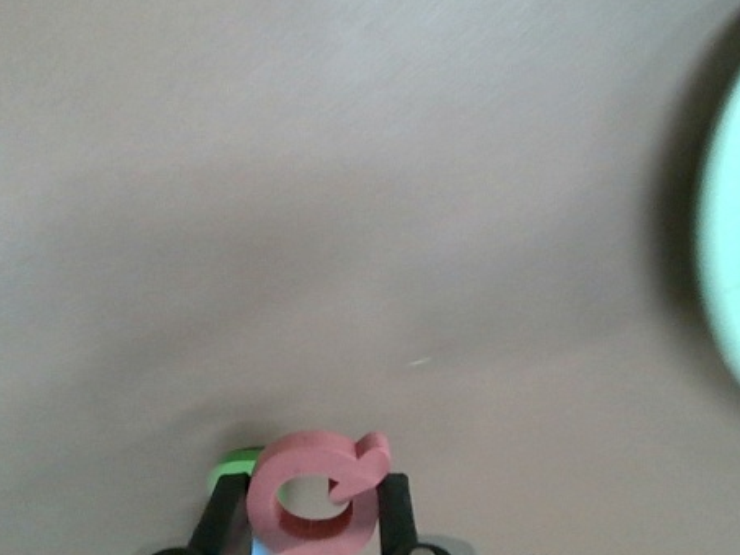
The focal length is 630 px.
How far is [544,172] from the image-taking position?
227 mm

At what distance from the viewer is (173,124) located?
0.211 m

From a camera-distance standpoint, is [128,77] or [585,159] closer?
[128,77]

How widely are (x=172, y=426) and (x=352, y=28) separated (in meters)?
0.157

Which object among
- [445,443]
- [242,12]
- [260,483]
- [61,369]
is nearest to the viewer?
[260,483]

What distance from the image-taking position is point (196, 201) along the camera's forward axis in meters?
0.217

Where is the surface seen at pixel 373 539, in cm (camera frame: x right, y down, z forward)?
(0.1, 10.6, 25.4)

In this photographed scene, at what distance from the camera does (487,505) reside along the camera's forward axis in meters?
0.257

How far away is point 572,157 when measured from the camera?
0.227 meters

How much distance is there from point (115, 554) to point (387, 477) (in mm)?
152

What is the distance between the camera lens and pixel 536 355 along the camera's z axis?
0.243 meters

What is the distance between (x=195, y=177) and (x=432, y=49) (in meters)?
0.091

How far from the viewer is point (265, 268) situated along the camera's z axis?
22.5 centimetres

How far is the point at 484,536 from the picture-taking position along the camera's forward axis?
26.0 cm

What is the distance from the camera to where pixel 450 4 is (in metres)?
0.211

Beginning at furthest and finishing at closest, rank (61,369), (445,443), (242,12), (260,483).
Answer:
(445,443), (61,369), (242,12), (260,483)

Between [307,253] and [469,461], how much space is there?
105 millimetres

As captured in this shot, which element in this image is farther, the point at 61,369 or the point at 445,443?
the point at 445,443

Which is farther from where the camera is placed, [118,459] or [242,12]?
[118,459]

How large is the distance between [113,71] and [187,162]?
37 mm

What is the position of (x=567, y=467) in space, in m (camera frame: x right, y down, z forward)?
(0.080, 0.077, 0.256)

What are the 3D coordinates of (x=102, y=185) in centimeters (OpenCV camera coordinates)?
(-9.1, -3.2, 21.3)
